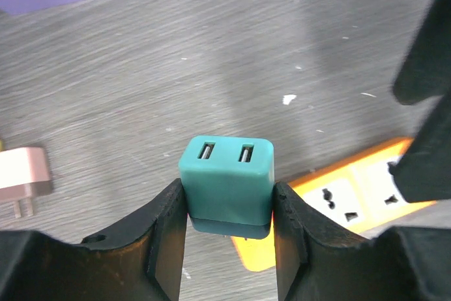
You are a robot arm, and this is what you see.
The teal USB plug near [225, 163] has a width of 3.9 centimeters.
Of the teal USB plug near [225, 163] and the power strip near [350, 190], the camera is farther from the power strip.
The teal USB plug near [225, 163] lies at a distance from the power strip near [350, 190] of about 12.5 centimeters.
